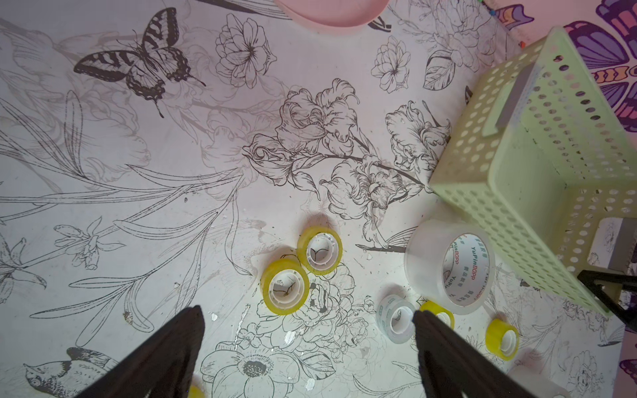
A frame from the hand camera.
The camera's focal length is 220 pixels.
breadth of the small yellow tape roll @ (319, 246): 4.9 cm
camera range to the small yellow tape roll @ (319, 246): 24.6 cm
